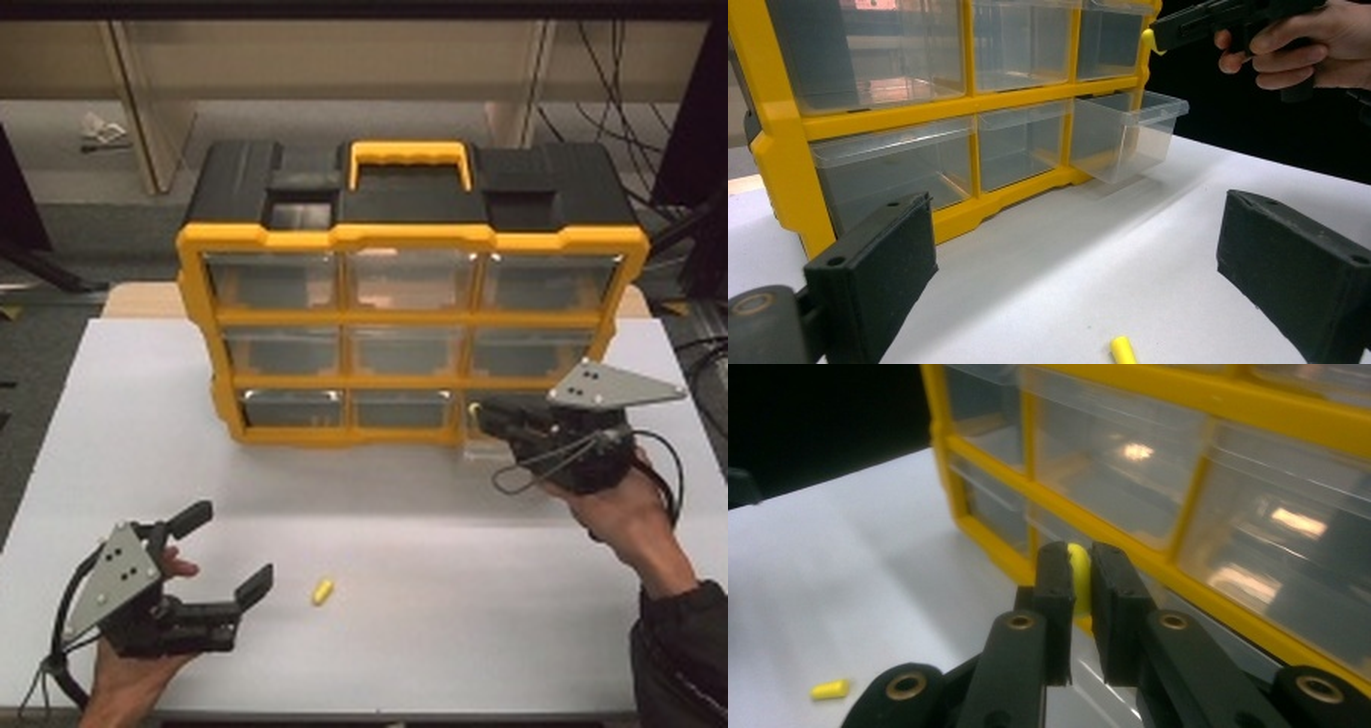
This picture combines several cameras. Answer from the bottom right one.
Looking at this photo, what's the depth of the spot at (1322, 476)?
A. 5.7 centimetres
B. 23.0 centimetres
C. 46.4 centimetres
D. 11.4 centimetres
D
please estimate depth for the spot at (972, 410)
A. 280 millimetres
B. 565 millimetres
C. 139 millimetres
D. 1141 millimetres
A
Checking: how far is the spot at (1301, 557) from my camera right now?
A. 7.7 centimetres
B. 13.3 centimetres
B
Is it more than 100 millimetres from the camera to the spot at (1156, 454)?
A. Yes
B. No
A
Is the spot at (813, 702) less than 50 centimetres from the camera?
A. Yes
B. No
A
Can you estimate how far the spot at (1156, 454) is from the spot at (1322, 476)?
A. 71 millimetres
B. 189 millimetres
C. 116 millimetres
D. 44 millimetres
A
